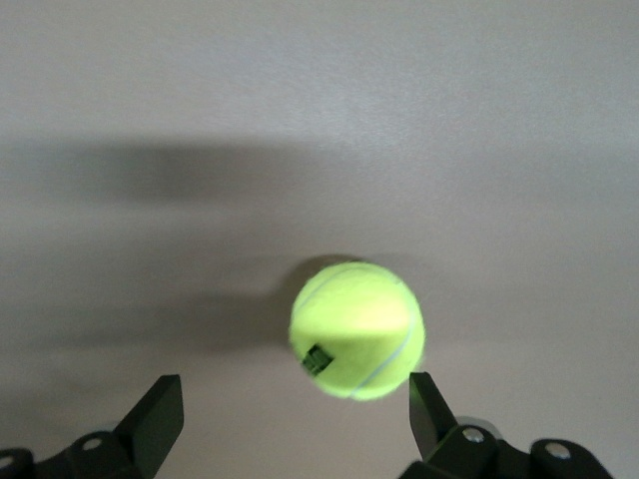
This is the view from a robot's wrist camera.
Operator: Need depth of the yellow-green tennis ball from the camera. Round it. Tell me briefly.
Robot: About 18 cm from the camera.
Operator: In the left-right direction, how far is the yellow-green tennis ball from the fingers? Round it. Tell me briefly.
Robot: Looks like 3 cm right.
